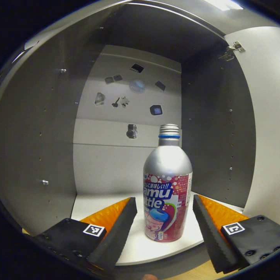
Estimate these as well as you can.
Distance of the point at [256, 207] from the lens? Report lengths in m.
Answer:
Approximately 0.135 metres
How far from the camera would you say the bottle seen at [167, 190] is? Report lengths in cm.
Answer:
Approximately 13.1 centimetres
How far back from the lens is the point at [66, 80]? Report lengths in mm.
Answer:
Approximately 181 millimetres
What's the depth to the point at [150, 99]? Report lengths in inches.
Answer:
Approximately 16.4 inches
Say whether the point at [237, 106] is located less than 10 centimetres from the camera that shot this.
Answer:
No
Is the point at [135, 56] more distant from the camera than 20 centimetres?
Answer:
Yes
